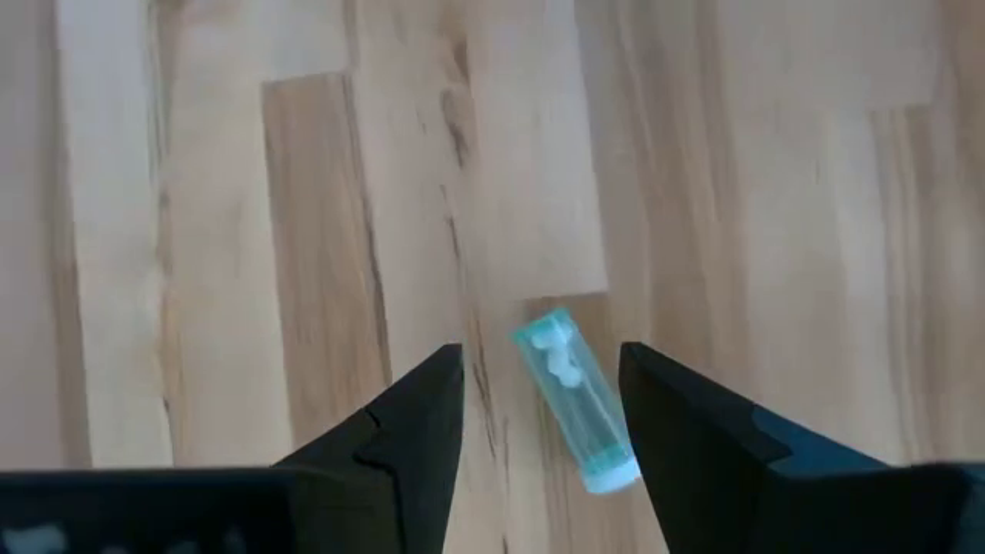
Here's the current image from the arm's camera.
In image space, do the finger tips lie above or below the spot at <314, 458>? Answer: above
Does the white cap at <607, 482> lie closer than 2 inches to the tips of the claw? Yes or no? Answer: no
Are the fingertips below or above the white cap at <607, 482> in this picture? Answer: above
